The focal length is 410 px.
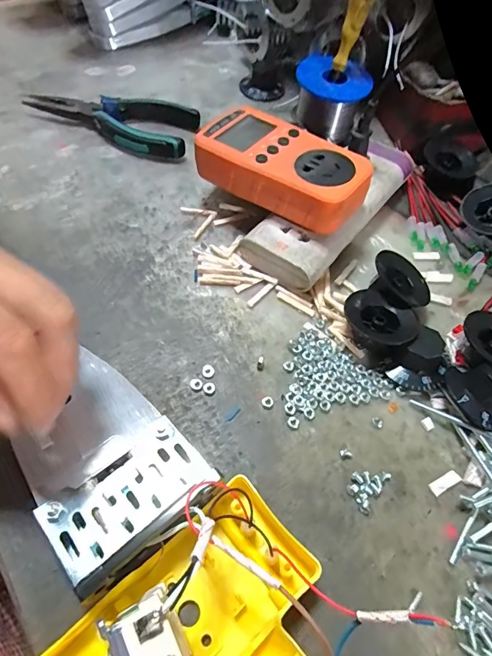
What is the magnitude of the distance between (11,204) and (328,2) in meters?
0.35

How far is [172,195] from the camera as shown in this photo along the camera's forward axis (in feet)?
1.15

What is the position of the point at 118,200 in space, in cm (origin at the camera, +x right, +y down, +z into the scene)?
(-10.6, -10.6, 33.8)

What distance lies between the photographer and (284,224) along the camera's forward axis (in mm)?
302

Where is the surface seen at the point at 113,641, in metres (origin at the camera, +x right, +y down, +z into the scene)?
(-0.048, 0.115, 0.149)

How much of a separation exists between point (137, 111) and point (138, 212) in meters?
0.13

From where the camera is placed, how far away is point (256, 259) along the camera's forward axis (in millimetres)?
305

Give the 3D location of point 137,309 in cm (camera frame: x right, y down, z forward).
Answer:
(-7.7, -1.3, 28.6)

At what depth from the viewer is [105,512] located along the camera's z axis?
196 mm

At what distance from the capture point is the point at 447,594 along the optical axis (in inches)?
8.36

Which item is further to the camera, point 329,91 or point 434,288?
point 329,91

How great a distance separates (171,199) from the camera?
348 mm

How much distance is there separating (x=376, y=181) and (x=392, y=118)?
0.357 ft

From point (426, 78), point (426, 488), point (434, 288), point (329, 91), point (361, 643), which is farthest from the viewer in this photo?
point (426, 78)

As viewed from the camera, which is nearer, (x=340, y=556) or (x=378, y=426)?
(x=340, y=556)

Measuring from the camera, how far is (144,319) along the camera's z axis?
28.2 centimetres

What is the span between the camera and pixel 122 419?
0.23 m

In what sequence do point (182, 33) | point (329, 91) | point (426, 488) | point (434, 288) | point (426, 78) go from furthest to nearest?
point (182, 33) → point (426, 78) → point (329, 91) → point (434, 288) → point (426, 488)

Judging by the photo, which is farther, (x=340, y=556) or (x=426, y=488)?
(x=426, y=488)

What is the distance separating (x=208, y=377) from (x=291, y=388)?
54 millimetres

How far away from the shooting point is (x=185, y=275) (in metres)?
0.31

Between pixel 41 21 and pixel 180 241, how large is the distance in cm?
39.1

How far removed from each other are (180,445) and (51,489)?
66mm
